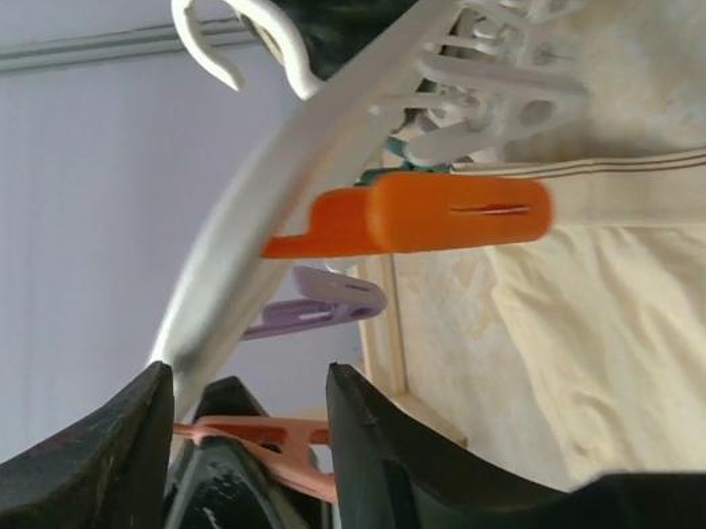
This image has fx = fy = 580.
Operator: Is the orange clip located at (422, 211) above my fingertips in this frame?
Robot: yes
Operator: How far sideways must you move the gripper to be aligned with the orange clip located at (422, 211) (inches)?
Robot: 1.7 in right
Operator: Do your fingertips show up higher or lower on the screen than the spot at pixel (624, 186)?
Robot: lower
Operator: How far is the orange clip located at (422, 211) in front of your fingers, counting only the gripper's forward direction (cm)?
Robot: roughly 3.1 cm
